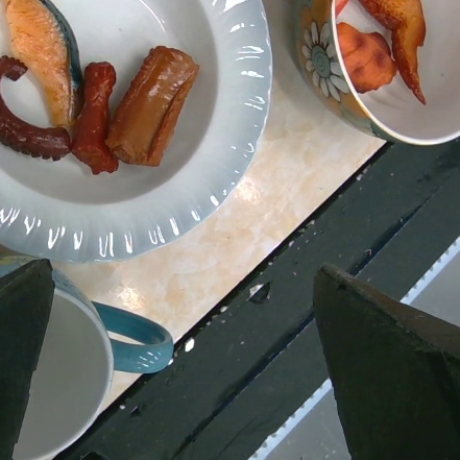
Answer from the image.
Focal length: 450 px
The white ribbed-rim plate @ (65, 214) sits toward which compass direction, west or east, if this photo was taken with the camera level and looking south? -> east
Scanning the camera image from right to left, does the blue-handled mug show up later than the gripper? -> yes
